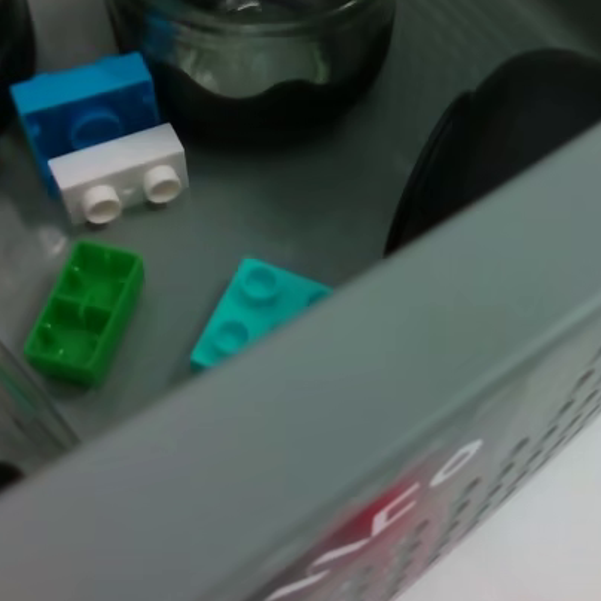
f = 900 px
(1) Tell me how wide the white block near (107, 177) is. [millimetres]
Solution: Around 17 millimetres across.
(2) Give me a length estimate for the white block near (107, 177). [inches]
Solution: It's about 1.2 inches long.
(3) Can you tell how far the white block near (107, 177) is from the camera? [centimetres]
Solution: Roughly 22.3 centimetres.
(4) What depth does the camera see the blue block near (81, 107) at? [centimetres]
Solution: Roughly 21.8 centimetres from the viewpoint.
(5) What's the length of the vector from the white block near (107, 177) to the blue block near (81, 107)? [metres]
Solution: My estimate is 0.017 metres.
